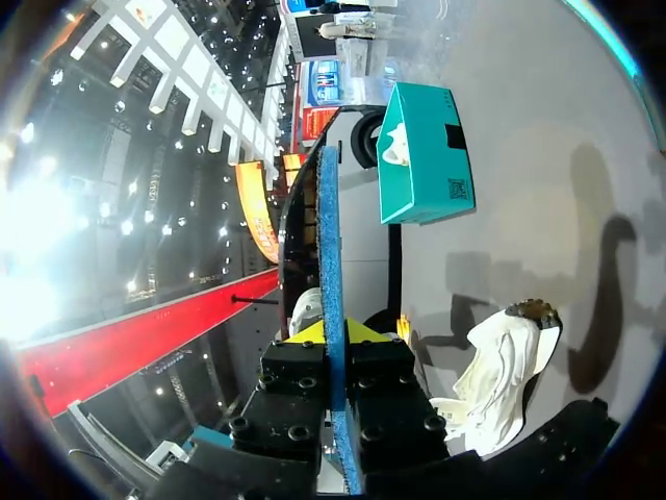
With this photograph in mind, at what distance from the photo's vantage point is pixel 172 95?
384.4 centimetres

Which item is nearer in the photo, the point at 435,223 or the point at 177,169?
the point at 435,223

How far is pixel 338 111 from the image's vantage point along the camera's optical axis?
106.47 inches

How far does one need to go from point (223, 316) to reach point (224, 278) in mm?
1288

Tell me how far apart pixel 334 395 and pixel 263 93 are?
9371 mm

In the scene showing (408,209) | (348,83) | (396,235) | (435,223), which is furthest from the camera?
(348,83)

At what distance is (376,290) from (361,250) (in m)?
0.524

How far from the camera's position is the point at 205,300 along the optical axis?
5.542 m

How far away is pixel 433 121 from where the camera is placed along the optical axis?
38.5 cm

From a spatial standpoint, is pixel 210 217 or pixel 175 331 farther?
pixel 210 217

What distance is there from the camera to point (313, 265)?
110.87 inches

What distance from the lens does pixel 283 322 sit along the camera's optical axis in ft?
9.245

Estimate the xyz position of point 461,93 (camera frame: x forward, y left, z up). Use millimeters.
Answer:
(348, -279, 325)

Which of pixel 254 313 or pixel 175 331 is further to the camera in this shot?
pixel 254 313

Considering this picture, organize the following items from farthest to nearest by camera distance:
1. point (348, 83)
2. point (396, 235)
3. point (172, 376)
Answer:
1. point (348, 83)
2. point (172, 376)
3. point (396, 235)

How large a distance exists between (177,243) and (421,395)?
6644 mm

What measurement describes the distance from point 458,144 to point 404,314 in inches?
30.93

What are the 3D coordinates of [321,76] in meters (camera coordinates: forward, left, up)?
(6.485, 0.533, 6.013)

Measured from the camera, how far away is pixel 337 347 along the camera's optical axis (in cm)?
8.4

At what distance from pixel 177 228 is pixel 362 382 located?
6.623m

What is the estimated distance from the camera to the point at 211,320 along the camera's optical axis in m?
5.560

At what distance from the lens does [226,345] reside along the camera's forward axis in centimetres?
626.3

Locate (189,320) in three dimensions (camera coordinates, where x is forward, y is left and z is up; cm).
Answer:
(480.2, 399.1, -218.9)
